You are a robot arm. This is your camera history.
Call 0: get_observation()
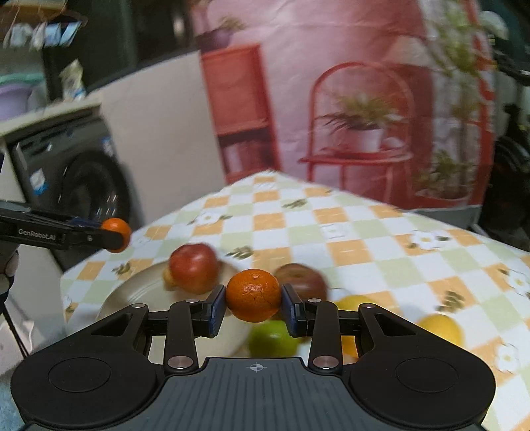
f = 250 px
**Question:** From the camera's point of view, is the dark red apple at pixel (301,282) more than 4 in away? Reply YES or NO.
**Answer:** YES

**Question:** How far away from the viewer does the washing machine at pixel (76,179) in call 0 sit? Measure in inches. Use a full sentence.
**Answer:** From where the picture was taken, the washing machine at pixel (76,179) in call 0 is about 35.6 in away.

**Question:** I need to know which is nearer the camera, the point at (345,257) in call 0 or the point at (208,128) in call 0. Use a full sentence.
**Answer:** Of the point at (345,257) in call 0 and the point at (208,128) in call 0, the one in front from the camera's view is the point at (345,257) in call 0.

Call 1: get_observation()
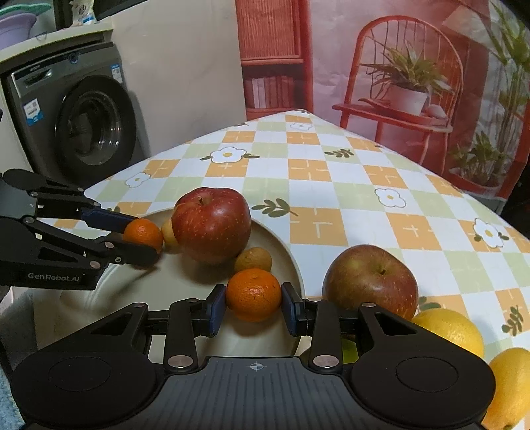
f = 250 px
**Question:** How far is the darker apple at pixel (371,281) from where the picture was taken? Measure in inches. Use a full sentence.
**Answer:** The darker apple at pixel (371,281) appears at a camera distance of 5.0 in.

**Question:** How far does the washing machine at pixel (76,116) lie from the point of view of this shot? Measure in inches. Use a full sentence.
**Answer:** The camera's distance to the washing machine at pixel (76,116) comes out to 30.0 in.

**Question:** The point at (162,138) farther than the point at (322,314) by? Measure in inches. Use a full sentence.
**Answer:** The extra depth of the point at (162,138) over the point at (322,314) is 42.1 in.

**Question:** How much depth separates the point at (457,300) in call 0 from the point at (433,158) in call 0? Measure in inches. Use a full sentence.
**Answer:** From the camera, the point at (433,158) in call 0 is more distant than the point at (457,300) in call 0 by 22.6 in.

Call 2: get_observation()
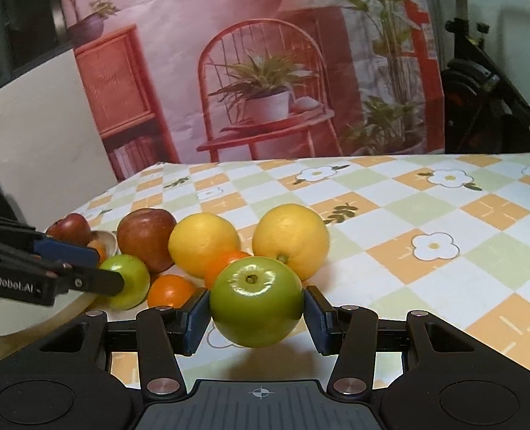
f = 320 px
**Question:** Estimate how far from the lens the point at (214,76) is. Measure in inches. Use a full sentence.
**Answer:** The camera's distance to the point at (214,76) comes out to 34.9 in.

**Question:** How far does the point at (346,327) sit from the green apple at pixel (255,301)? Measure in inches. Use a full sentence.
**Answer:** distance from the green apple at pixel (255,301) to the point at (346,327) is roughly 1.6 in

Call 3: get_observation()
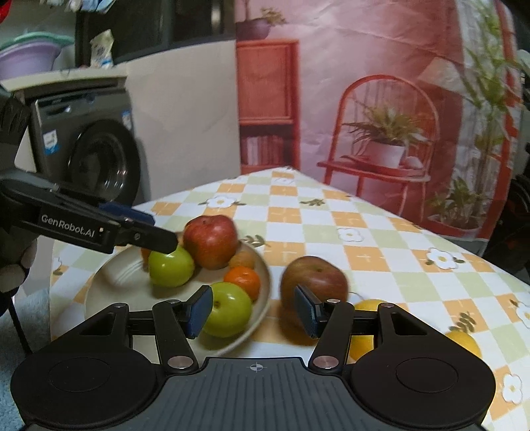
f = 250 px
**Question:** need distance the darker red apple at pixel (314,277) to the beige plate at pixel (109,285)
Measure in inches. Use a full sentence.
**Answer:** Between the darker red apple at pixel (314,277) and the beige plate at pixel (109,285), the distance is 8.6 in.

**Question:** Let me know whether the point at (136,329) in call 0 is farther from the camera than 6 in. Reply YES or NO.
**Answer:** NO

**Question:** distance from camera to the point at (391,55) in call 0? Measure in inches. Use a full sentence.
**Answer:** The depth of the point at (391,55) in call 0 is 23.8 in.

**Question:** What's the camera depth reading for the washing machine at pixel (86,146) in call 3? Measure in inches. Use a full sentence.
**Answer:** Looking through the camera, the washing machine at pixel (86,146) in call 3 is about 31.1 in away.

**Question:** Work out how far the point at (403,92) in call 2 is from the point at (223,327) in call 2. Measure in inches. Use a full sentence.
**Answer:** The actual distance between the point at (403,92) in call 2 and the point at (223,327) in call 2 is close to 46.2 in.

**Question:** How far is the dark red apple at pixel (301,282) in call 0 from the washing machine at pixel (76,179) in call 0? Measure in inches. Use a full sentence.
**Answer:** The washing machine at pixel (76,179) in call 0 lies at a distance from the dark red apple at pixel (301,282) in call 0 of about 44.5 in.

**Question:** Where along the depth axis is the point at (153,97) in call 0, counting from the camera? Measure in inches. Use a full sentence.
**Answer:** Along the camera's viewing axis, the point at (153,97) in call 0 is 40.3 in out.

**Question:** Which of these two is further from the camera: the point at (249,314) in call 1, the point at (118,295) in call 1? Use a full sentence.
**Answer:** Between the point at (118,295) in call 1 and the point at (249,314) in call 1, the one that lies farther from the camera is the point at (118,295) in call 1.

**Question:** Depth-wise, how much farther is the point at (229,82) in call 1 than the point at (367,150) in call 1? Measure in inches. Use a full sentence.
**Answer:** The extra depth of the point at (229,82) in call 1 over the point at (367,150) in call 1 is 22.1 in.

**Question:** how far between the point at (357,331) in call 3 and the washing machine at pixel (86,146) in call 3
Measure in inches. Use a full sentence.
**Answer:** Taking depth into account, the point at (357,331) in call 3 and the washing machine at pixel (86,146) in call 3 are 42.4 in apart.

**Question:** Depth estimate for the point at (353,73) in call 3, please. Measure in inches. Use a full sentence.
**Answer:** The distance between the lens and the point at (353,73) in call 3 is 24.8 in.

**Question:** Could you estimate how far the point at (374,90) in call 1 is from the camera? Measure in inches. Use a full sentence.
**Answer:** Seen from the camera, the point at (374,90) in call 1 lies at a depth of 24.0 in.

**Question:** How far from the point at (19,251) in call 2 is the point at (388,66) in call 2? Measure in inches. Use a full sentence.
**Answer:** The Euclidean distance from the point at (388,66) in call 2 to the point at (19,251) in call 2 measures 46.2 in.

